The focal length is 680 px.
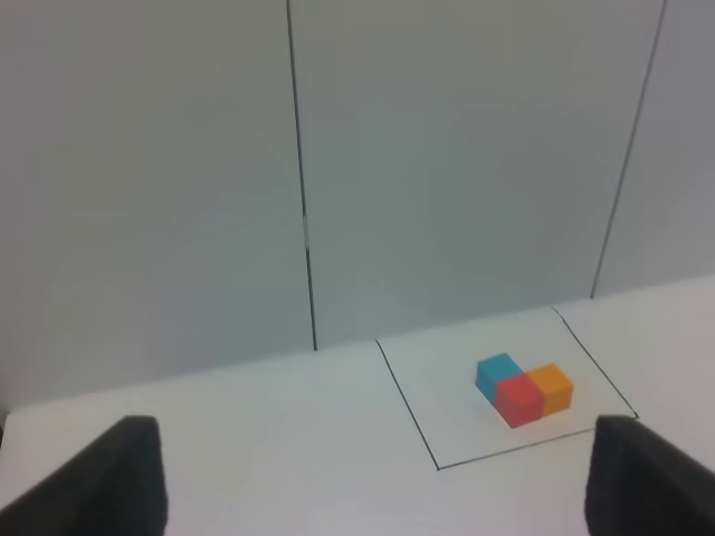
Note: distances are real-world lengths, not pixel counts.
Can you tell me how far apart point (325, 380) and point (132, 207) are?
0.312 metres

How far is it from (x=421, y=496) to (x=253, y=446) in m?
0.198

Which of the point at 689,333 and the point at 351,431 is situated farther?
the point at 689,333

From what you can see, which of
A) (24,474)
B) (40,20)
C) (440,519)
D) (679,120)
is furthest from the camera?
(679,120)

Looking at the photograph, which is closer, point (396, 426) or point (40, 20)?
point (40, 20)

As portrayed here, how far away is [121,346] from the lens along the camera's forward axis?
2.689 ft

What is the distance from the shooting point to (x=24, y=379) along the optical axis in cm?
81.3

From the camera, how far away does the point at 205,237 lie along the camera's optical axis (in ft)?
2.488

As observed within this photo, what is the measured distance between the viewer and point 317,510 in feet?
2.274

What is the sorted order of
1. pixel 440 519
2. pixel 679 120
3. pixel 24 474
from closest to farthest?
pixel 440 519 → pixel 24 474 → pixel 679 120

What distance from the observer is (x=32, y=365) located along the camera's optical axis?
806mm

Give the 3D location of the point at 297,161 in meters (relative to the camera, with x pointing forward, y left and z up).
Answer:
(0.730, 0.063, 0.111)

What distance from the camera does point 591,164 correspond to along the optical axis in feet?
2.744

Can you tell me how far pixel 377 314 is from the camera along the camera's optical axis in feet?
2.901

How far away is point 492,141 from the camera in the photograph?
30.73 inches

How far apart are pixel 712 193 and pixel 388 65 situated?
506 mm

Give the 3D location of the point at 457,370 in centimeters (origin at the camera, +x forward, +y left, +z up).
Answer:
(84.9, -12.7, -13.2)

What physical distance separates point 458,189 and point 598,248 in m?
0.241

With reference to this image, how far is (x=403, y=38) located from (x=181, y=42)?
21.6 cm

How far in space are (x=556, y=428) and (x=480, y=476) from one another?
0.113 m

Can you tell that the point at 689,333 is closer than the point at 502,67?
No

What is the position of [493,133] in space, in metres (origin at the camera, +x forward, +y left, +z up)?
(0.775, -0.156, 0.149)

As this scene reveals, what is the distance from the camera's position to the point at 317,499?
2.311 ft
